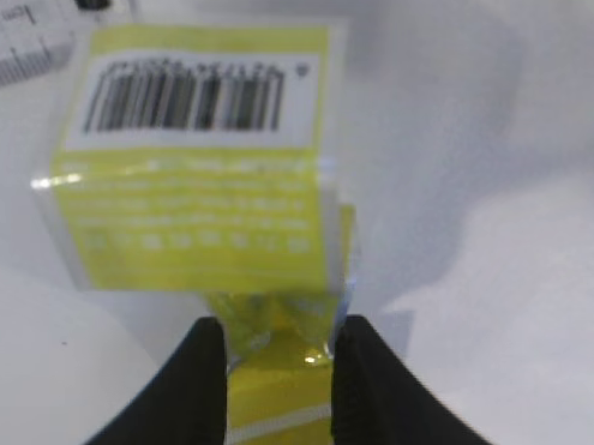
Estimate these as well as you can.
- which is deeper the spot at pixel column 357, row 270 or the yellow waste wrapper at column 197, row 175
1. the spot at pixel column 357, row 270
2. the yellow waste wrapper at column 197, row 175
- 1. the spot at pixel column 357, row 270
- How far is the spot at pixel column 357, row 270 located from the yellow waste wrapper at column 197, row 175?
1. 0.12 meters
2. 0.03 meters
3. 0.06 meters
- 3. 0.06 meters
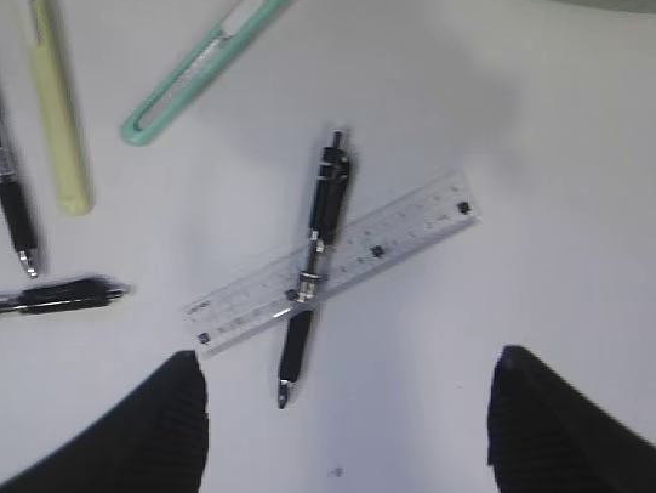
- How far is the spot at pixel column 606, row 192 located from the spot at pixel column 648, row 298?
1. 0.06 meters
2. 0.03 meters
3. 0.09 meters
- 1. 0.06 meters
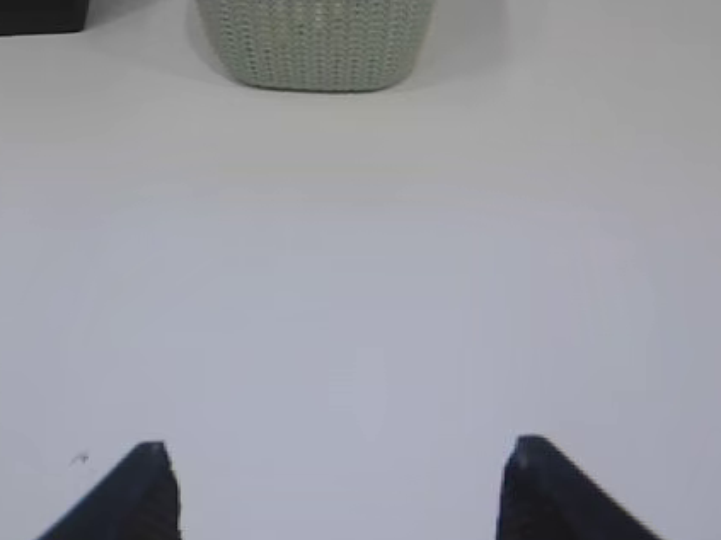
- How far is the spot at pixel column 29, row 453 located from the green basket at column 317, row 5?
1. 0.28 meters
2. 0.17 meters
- 1. 0.28 meters
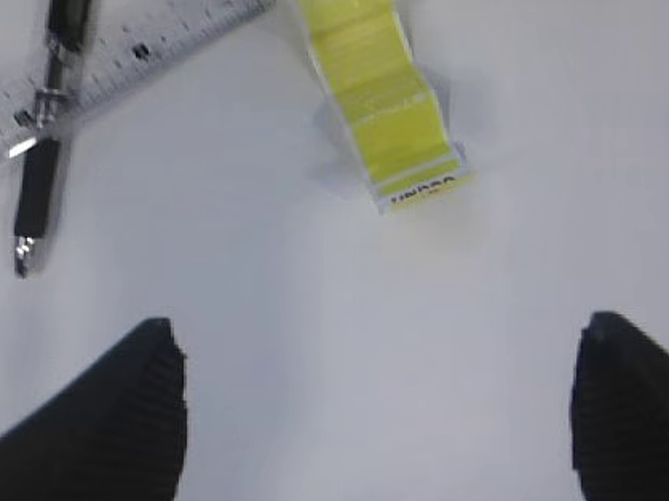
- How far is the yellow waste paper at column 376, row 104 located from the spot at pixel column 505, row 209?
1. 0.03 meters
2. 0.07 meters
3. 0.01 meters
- 2. 0.07 meters
